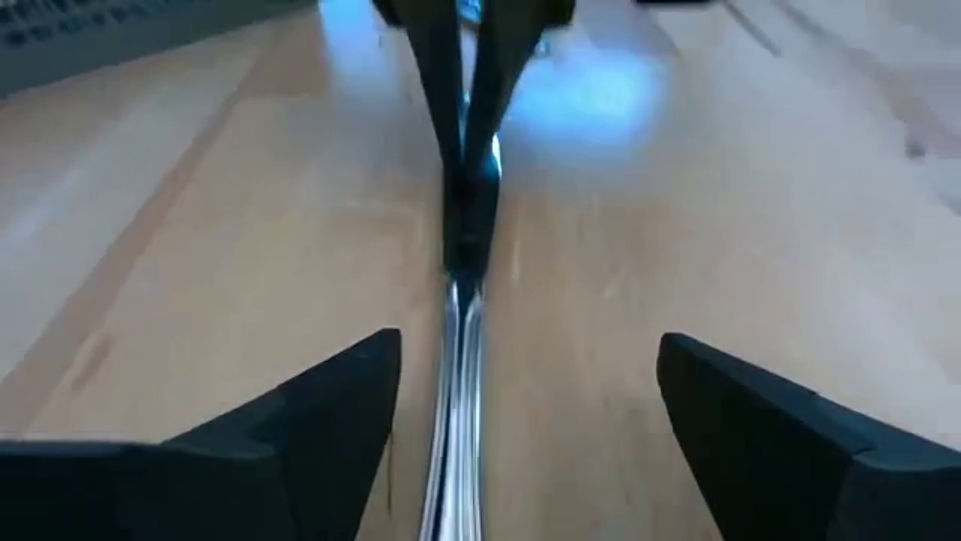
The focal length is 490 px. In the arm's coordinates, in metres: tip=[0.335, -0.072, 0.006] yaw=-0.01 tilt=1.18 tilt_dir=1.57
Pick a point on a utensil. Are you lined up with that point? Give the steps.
Utensil: at (458, 392)
Spot straight below the gripper: (528, 405)
Offset right in the picture ≈ -0.018 m
Offset up in the picture ≈ 0.002 m
Picture right, in the arm's axes = (cos(yaw), sin(yaw)) = (cos(-0.01), sin(-0.01)) = (1.000, -0.010)
Picture up, in the arm's axes = (-sin(yaw), cos(yaw)) = (0.010, 1.000)
Move = offset right × picture right + offset up × picture up = -0.018 × (1.000, -0.010) + 0.002 × (0.010, 1.000) = (-0.018, 0.002) m
Goal = tip + move = (0.335, -0.072) + (-0.018, 0.002) = (0.317, -0.070) m
Distance to move = √((-0.018)² + 0.002²) = 0.018 m
Lined up (within 0.02 m)? 0.018 < 0.02, so yes
